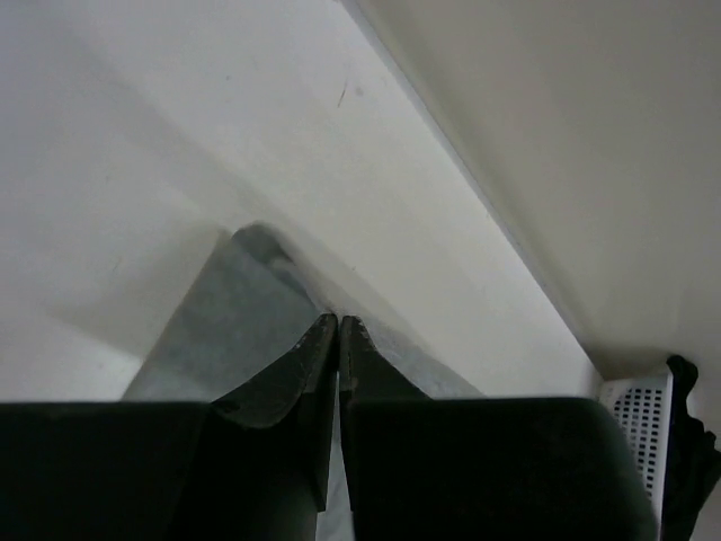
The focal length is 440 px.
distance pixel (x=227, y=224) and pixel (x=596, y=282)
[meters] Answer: 0.509 m
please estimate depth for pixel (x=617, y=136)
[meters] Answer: 0.392 m
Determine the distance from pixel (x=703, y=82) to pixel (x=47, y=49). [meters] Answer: 0.428 m
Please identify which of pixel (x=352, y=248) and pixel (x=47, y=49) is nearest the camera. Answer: pixel (x=47, y=49)
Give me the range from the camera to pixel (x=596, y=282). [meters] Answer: 0.580 m
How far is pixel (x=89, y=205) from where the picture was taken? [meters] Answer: 0.219 m
